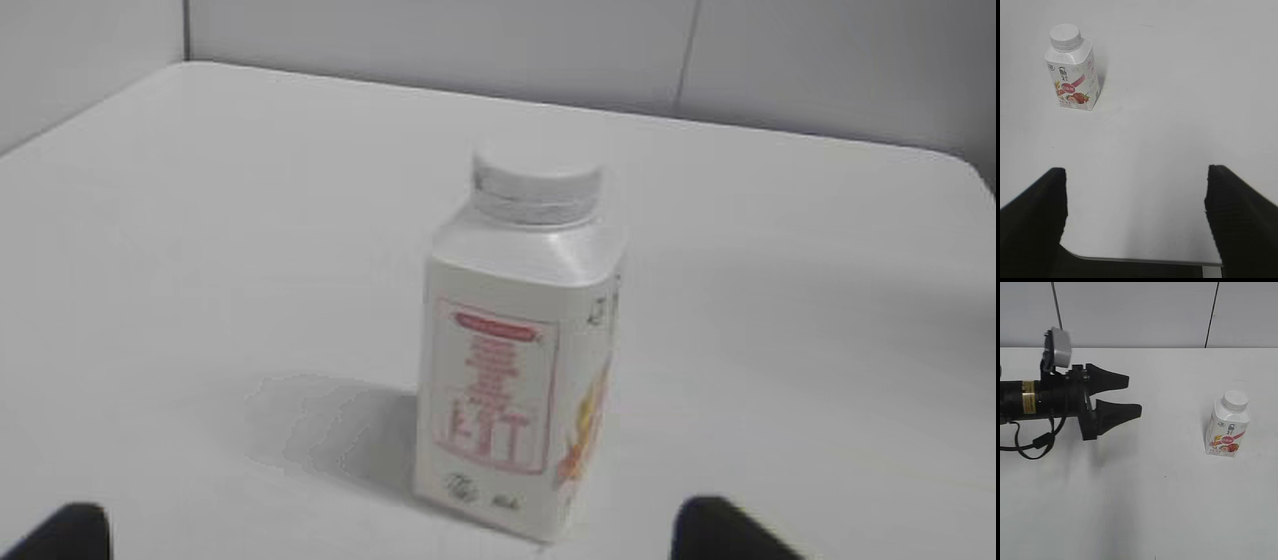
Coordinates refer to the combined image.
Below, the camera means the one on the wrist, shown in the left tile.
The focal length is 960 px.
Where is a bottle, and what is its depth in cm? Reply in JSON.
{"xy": [521, 349], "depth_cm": 33.5}
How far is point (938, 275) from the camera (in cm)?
56.5
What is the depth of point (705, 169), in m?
0.70
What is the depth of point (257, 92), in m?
0.82
